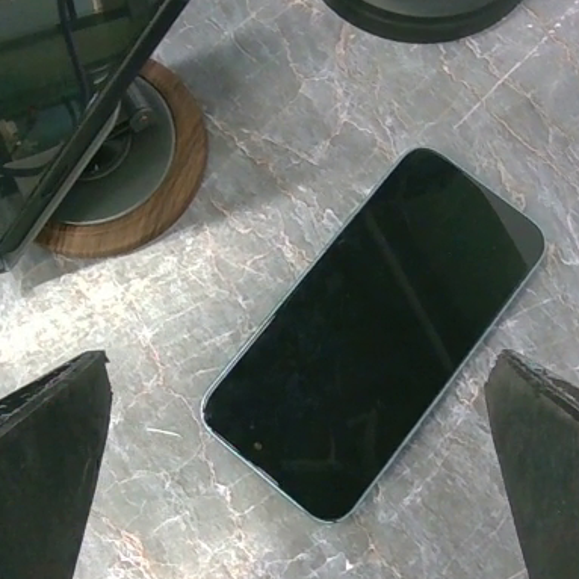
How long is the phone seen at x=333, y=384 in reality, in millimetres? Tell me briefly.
Lengthwise, the phone seen at x=333, y=384 comes in at around 145 mm.
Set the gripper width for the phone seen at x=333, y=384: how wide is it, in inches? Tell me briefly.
The phone seen at x=333, y=384 is approximately 2.8 in in width.
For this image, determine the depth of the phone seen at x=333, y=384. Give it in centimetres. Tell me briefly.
Relative to the camera, the phone seen at x=333, y=384 sits at a depth of 25.2 cm.
